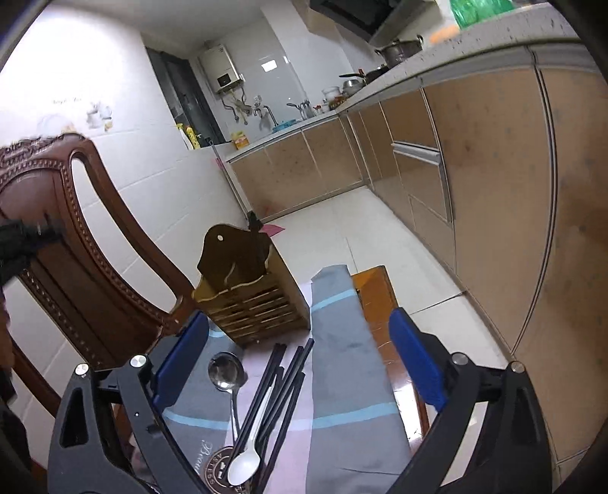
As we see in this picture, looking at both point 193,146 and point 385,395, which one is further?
point 193,146

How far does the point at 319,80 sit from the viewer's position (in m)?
1.870

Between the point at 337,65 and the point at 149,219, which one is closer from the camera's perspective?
the point at 149,219

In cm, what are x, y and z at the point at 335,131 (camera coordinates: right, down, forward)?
(32.0, -106.0, 195.2)

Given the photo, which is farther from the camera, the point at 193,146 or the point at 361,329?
the point at 193,146

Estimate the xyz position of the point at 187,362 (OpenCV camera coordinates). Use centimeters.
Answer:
(-4.9, 5.0, 8.4)

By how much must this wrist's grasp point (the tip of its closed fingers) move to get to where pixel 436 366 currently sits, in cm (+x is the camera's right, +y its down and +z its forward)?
(4.8, 0.6, -6.3)

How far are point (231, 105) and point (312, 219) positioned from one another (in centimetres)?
168.6

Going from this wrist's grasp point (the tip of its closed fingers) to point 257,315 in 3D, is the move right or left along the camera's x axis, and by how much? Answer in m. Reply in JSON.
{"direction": "left", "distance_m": 0.069}

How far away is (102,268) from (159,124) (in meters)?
1.307

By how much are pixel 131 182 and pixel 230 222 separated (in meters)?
0.921

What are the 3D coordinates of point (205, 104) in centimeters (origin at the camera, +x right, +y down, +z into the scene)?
(-110.3, -164.5, 217.8)

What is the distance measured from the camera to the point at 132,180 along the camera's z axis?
0.874 m

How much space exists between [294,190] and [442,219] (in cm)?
171.4

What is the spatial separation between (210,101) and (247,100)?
466 millimetres

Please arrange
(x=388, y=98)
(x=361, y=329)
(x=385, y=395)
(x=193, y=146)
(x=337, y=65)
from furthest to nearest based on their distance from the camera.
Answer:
(x=337, y=65) > (x=193, y=146) > (x=388, y=98) > (x=361, y=329) > (x=385, y=395)

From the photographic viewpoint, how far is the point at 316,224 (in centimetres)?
187.5

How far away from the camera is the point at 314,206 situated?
7.400ft

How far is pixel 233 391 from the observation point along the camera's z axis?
0.305 meters

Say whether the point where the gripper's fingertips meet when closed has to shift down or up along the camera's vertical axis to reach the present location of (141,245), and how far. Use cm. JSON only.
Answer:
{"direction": "up", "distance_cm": 4.0}

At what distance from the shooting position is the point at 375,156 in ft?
4.306

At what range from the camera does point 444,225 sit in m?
0.717

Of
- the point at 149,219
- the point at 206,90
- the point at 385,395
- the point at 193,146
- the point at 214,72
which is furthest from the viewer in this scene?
the point at 206,90

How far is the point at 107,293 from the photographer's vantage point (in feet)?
0.975

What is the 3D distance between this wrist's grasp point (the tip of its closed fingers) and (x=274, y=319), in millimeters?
237

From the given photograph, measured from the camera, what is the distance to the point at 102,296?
28.5cm
